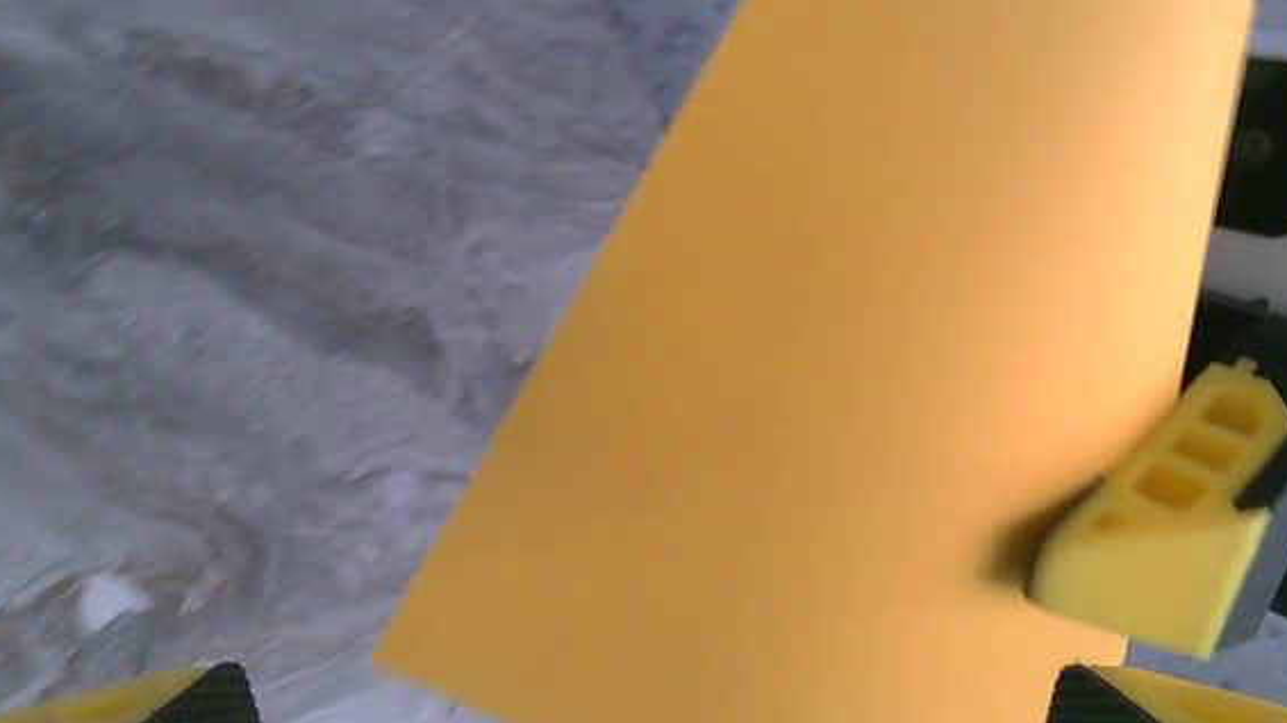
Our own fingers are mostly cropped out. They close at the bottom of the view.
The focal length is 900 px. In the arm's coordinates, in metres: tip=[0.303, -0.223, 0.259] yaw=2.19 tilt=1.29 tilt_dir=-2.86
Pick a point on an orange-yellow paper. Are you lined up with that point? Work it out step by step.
Orange-yellow paper: pixel (883, 310)
Going straight down, the gripper lands: below the image
Gap right in the image ≈ 0.029 m
Gap up in the image ≈ 0.065 m
Image right, in the arm's axes = (cos(yaw), sin(yaw)) = (cos(2.19), sin(2.19)) = (-0.580, 0.814)
Image up, in the arm's axes = (-sin(yaw), cos(yaw)) = (-0.814, -0.580)
Move = gap right * image right + gap up * image up = 0.029 * (-0.580, 0.814) + 0.065 * (-0.814, -0.580) = (-0.070, -0.014) m
Goal = tip + move = (0.303, -0.223) + (-0.070, -0.014) = (0.233, -0.237) m
Distance to move = sqrt((-0.070)^2 + (-0.014)^2) = 0.071 m
Lined up (within 0.02 m)? 0.071 >= 0.02, so no
